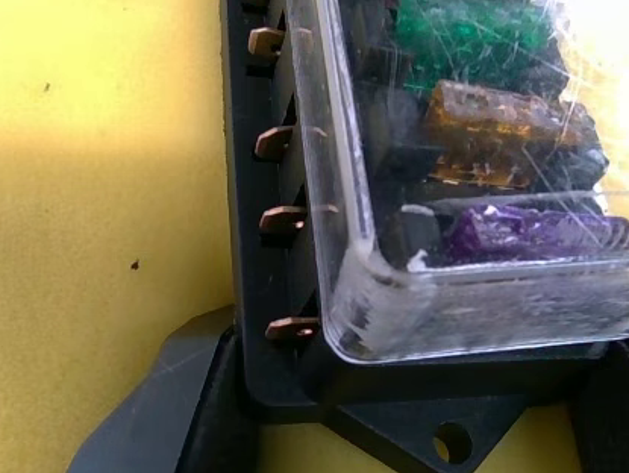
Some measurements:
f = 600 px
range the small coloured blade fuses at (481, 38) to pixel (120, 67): 71 millimetres
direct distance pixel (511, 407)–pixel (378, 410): 19 millimetres
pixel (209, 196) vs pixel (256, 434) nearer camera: pixel (256, 434)
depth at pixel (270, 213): 79 millimetres
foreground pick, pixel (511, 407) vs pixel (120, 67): pixel (511, 407)
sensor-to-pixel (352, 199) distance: 60 millimetres
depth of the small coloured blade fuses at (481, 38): 76 millimetres
